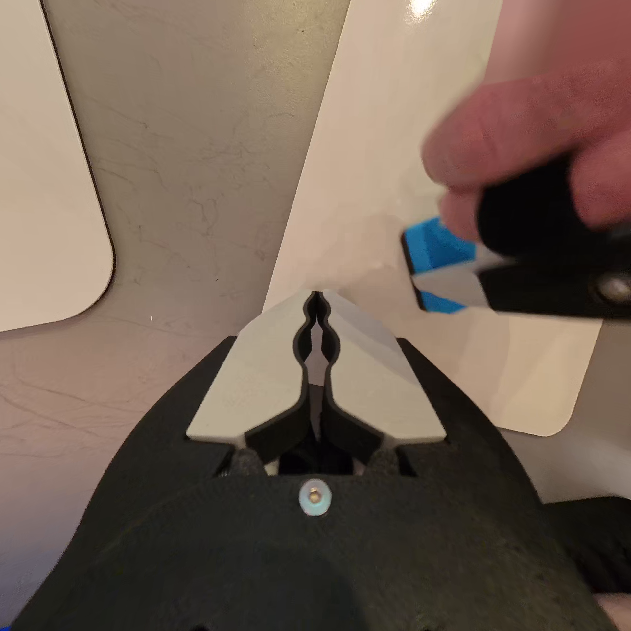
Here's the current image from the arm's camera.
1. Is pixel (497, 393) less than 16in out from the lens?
yes
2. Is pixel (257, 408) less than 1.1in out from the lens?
no
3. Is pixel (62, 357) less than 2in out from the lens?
no
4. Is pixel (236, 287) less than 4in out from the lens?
no
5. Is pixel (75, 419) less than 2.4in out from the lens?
no
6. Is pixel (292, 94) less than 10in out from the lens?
yes
